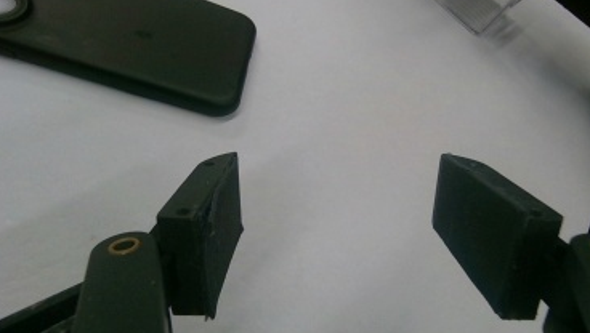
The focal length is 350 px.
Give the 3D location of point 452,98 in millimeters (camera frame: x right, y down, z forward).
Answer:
(121, -52, 264)

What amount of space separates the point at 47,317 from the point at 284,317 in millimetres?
99

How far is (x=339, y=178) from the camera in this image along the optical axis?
0.19 meters

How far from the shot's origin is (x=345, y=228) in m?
0.18

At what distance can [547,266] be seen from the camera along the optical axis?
0.226 ft

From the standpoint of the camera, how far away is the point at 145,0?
0.19 metres

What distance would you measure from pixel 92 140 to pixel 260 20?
133 mm

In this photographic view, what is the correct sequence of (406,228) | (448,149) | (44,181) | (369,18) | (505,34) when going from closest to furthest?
(44,181), (406,228), (448,149), (369,18), (505,34)

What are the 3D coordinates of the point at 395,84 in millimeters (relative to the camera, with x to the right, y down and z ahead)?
(72, -59, 248)

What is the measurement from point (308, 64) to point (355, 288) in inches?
5.55

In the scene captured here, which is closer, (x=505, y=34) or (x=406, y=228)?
(x=406, y=228)

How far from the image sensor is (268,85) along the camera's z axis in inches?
8.10

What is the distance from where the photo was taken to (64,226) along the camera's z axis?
5.27 inches

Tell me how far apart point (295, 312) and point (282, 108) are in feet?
0.36

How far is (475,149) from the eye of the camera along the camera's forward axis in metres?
0.24

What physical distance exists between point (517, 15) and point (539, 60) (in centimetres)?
6.8

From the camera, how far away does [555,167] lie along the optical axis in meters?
0.27

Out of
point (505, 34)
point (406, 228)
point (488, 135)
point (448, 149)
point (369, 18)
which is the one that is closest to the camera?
point (406, 228)

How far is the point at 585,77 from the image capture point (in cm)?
36.6

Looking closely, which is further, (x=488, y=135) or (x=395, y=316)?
(x=488, y=135)

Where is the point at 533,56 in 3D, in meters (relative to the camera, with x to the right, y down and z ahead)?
(0.242, -0.112, 0.348)

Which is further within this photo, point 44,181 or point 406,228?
point 406,228

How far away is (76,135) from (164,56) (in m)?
0.06
